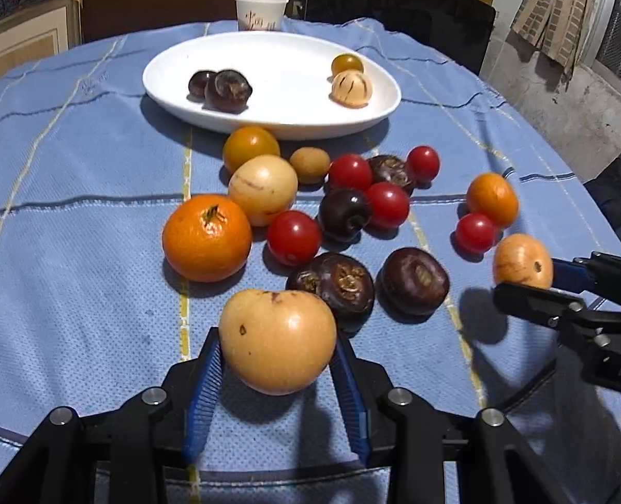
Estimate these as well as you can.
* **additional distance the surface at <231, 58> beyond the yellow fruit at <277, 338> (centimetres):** 23.4
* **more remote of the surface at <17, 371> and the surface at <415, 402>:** surface at <17, 371>
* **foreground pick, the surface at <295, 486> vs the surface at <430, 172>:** surface at <295, 486>
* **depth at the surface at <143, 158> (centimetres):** 21.0
